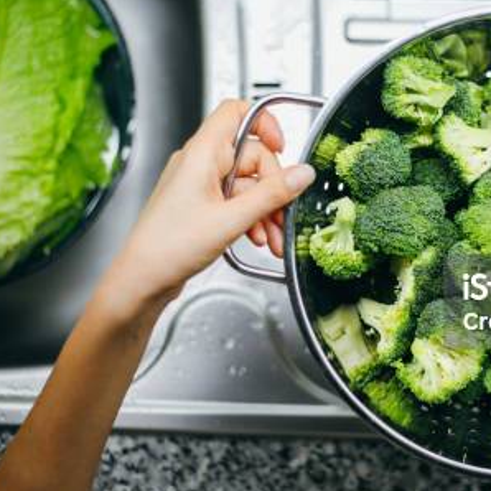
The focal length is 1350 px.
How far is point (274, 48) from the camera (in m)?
0.882
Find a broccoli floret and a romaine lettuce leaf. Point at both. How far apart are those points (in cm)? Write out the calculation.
Broccoli floret: at (402, 305), depth ≈ 80.0 cm
Romaine lettuce leaf: at (0, 121), depth ≈ 88.0 cm
Offset in the image plane ≈ 28.2 cm
Depth offset = 88.0 − 80.0 = 8.0 cm
Distance = √(offset in the image plane² + depth offset²) = √(28.2² + 8.0²) = 29.3 cm
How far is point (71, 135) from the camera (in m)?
0.904
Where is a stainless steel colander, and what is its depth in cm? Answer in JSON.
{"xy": [488, 422], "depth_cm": 81.1}
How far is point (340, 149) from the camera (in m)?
0.799
